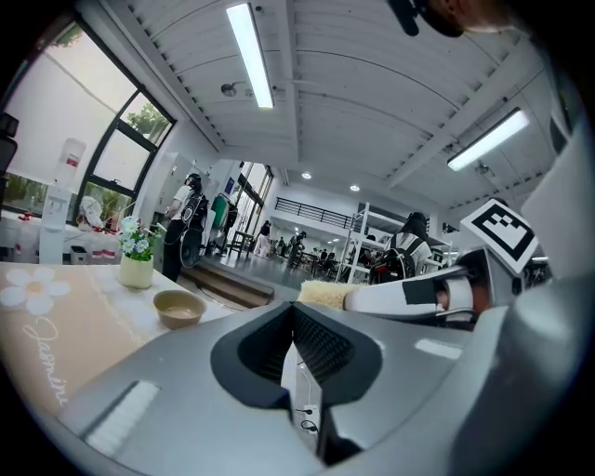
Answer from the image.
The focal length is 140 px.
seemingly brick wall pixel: Seemingly brick wall not found.
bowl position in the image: <179, 306>
